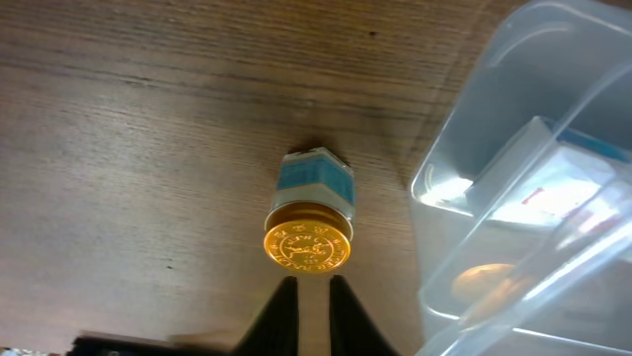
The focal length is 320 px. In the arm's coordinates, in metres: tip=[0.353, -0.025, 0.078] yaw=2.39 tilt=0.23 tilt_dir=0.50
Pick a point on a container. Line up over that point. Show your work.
Container: pixel (308, 226)
Spot straight below the gripper: (328, 137)
Error right in the picture ≈ -0.005 m
Error up in the picture ≈ -0.012 m
Picture right, in the arm's axes = (cos(yaw), sin(yaw)) = (cos(2.39), sin(2.39)) = (-0.731, 0.683)
Picture up, in the arm's axes = (-sin(yaw), cos(yaw)) = (-0.683, -0.731)
Move = error right · picture right + error up · picture up = -0.005 · (-0.731, 0.683) + (-0.012) · (-0.683, -0.731) = (0.012, 0.005) m
Goal = tip + move = (0.353, -0.025) + (0.012, 0.005) = (0.365, -0.020) m
Length of the move = √(0.012² + 0.005²) = 0.013 m
Lined up already (within 0.02 m)? 0.013 < 0.02, so yes
